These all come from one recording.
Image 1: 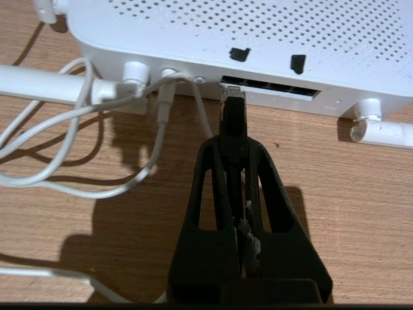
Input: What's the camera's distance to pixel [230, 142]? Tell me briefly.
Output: Pixel [230, 142] sits about 112 mm away.
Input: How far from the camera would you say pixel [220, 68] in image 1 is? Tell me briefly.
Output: It's roughly 140 mm from the lens.
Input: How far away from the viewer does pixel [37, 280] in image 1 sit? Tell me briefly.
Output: That's 129 mm.
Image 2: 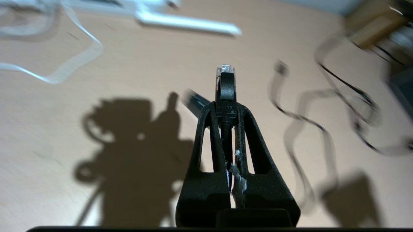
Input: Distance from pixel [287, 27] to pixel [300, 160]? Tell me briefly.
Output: It comes to 305 mm.
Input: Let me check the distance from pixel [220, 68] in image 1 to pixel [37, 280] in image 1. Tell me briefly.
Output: About 134 mm.
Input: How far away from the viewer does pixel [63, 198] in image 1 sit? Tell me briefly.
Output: Roughly 142 mm.
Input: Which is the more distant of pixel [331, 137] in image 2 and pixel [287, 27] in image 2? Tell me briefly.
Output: Pixel [287, 27] in image 2 is more distant.
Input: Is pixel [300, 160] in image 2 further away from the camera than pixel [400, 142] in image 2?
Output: no
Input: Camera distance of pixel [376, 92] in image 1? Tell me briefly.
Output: It's 148 mm away.
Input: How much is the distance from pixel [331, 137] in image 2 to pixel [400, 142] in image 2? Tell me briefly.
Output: About 195 mm, straight-line.
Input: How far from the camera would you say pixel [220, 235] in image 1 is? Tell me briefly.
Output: About 82 mm from the camera.
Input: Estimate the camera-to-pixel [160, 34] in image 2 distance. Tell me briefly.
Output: Estimated at 349 mm.
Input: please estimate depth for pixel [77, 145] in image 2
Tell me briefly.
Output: It's about 252 mm away.
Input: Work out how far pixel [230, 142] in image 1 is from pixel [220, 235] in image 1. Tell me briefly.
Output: Roughly 42 mm.
